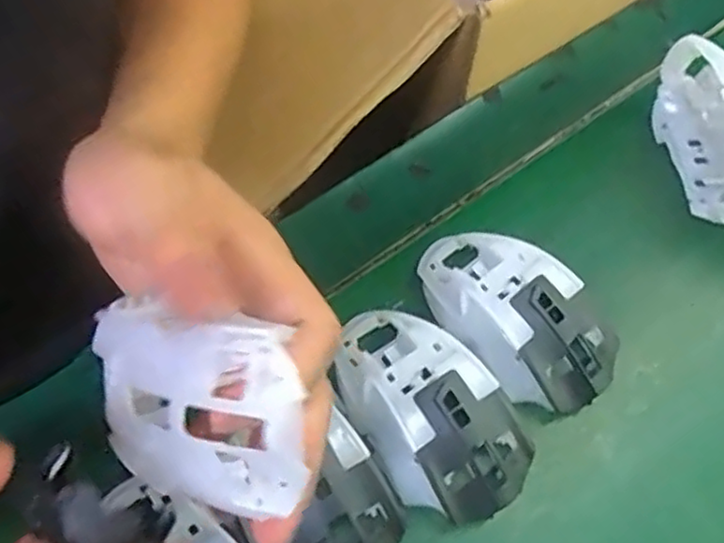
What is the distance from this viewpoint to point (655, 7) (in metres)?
0.504

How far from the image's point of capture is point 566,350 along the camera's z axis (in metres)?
0.339

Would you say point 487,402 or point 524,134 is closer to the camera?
point 487,402

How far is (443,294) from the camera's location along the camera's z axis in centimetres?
36.1

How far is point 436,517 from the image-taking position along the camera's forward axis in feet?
1.061

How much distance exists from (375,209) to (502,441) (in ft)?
0.518

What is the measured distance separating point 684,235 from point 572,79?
5.20 inches

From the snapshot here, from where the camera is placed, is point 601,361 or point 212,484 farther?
point 601,361

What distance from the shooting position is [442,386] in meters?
0.317

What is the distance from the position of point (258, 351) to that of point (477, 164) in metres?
0.277

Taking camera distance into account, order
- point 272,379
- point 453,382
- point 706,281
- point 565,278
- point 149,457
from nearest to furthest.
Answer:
point 272,379, point 149,457, point 453,382, point 565,278, point 706,281

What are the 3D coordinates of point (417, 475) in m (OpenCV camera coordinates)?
(0.025, 0.094, 0.315)

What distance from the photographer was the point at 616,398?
0.353 m

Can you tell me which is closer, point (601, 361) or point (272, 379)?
point (272, 379)

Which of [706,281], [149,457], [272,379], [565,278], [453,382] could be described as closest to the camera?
[272,379]

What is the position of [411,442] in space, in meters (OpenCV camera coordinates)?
(0.022, 0.077, 0.309)

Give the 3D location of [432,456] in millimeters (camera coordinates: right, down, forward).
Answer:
(32, 84, 309)

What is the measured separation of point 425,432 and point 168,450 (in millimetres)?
143

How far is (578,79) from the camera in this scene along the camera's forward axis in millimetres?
472

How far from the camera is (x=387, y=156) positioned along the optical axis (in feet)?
1.368

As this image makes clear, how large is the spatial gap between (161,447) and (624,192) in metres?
0.354

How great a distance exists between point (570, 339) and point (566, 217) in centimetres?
15.0

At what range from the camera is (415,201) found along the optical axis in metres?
0.408
